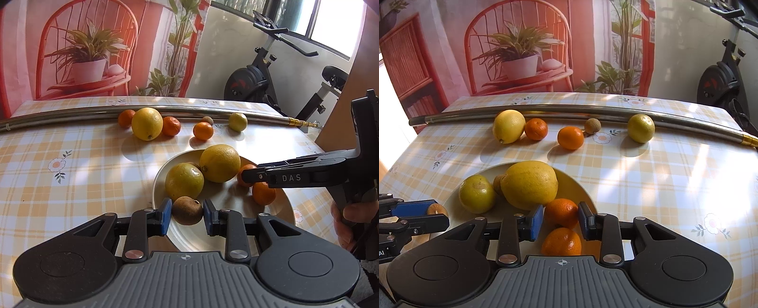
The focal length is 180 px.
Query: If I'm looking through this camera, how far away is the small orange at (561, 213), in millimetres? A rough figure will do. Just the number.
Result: 143
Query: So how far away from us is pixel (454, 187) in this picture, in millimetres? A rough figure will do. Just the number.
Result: 244
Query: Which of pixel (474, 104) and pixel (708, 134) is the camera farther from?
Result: pixel (474, 104)
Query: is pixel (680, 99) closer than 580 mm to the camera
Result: No.
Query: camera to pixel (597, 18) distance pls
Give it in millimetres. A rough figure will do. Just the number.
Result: 528
